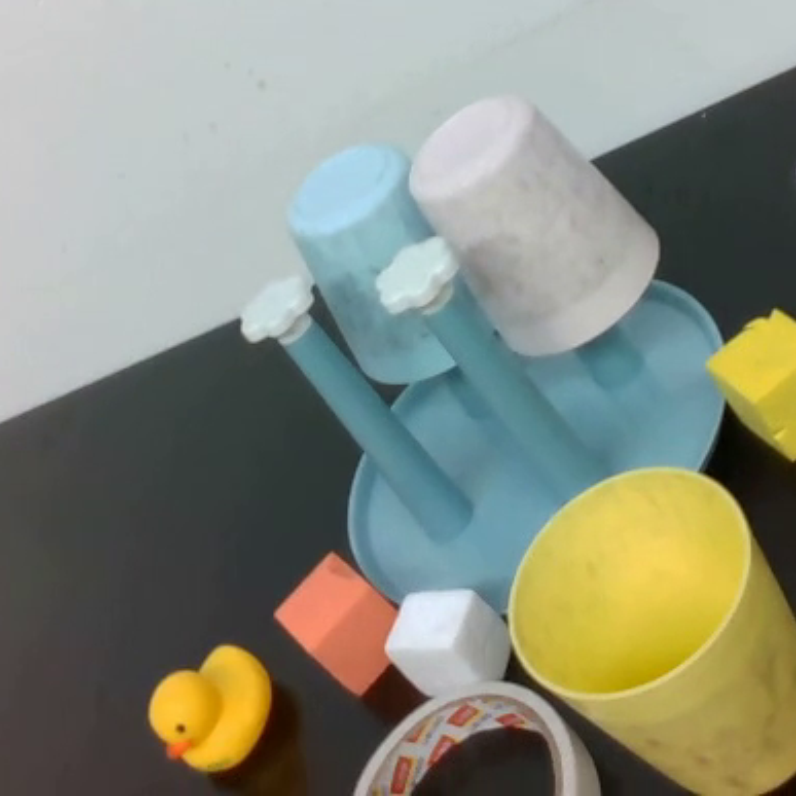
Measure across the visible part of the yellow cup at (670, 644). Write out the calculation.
Actual span ≈ 6.4 cm
Opposite edges: (562, 699), (781, 589)
Span in the image = √((781 - 562)² + (699 - 589)²) = 245 px
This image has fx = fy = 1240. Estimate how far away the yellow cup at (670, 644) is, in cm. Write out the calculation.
Depth = focal length × actual span / span in the image = 1240 × 6.4 / 245 = 32.4 cm
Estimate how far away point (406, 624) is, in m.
0.420
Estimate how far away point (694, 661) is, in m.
0.296
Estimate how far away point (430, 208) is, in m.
0.425
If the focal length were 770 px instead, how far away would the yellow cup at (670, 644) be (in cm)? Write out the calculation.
Depth = focal length × actual span / span in the image = 770 × 6.4 / 245 = 20.1 cm
